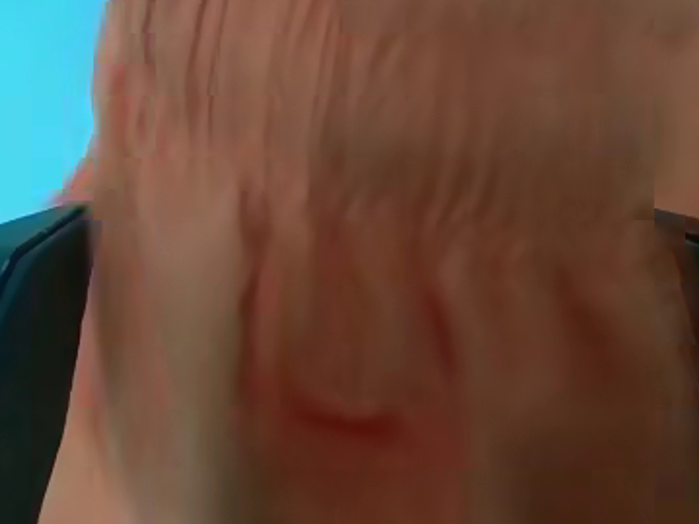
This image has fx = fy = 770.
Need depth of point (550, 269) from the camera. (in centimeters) 8.4 cm
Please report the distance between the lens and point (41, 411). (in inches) 3.2 in
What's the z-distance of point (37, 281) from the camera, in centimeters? 7.8 cm
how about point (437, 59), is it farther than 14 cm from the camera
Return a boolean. false
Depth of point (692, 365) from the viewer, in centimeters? 8.6 cm
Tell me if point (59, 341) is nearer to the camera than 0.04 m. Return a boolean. false
